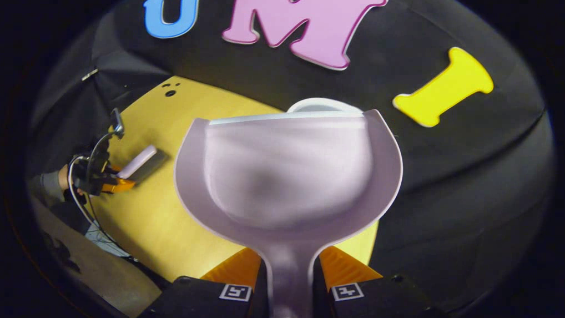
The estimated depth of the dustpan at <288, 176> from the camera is 179 mm.
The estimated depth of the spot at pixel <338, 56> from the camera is 338 mm.
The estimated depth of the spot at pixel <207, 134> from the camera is 195 mm.
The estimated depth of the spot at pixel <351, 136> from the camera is 184 mm.
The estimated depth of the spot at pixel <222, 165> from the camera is 187 mm.
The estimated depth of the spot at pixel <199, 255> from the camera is 347 mm.
